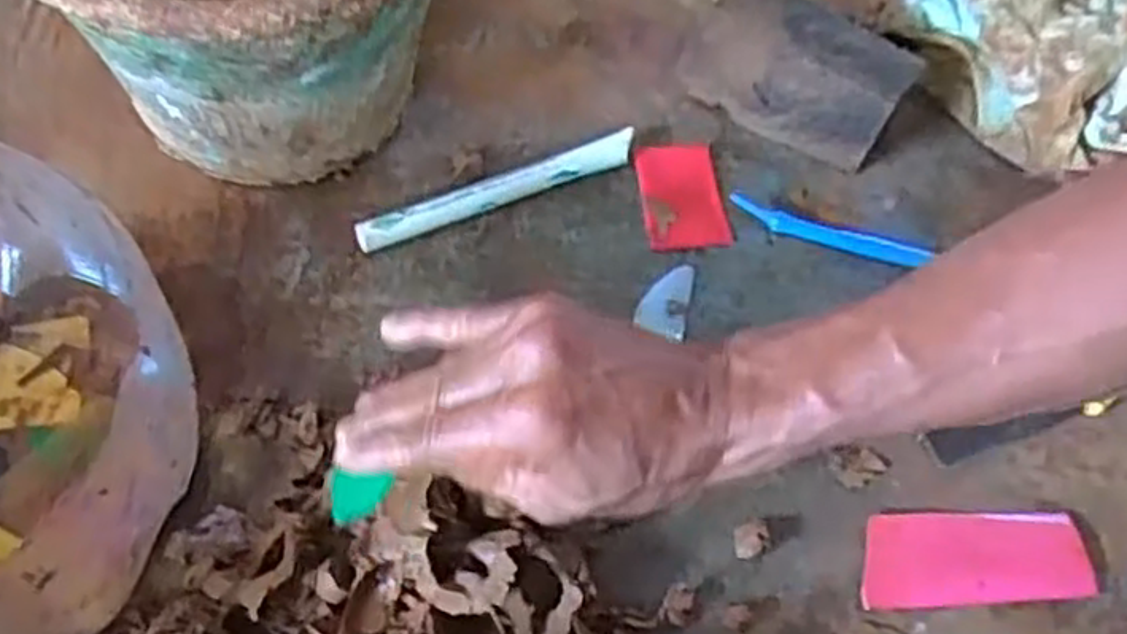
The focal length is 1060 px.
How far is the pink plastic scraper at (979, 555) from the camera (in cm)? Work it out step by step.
Endpoints: (863, 561), (1094, 563)
Physical size ~ 11.3 cm
Apparent size = sqrt((1094 - 863)**2 + (563 - 561)**2) = 231 px
Depth = focal length * physical size / apparent size = 1060 * 11.3 / 231 = 51.9 cm
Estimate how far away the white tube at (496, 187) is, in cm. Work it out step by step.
Endpoints: (357, 242), (632, 144)
Physical size ~ 17.1 cm
Apparent size = sqrt((632 - 357)**2 + (242 - 144)**2) = 292 px
Depth = focal length * physical size / apparent size = 1060 * 17.1 / 292 = 62.1 cm
